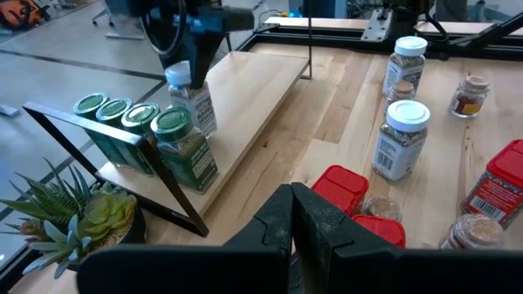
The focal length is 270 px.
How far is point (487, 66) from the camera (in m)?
0.526
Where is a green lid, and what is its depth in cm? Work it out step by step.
Position in the image: (172, 123)
Opposite edges: (155, 135), (189, 114)
Size in pixels = sqrt((189 - 155)^2 + (135 - 114)^2) = 40 px
Real size ≈ 4.2 cm
Depth = focal length * real size / size in pixels = 270 * 4.2 / 40 = 28.4 cm
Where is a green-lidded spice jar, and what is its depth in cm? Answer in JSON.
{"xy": [184, 148], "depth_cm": 28.8}
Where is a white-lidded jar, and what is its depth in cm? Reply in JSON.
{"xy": [404, 133], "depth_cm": 31.1}
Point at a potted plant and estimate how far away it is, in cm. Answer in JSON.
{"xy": [84, 220], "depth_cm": 29.3}
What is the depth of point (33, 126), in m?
2.335
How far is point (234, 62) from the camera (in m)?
0.591
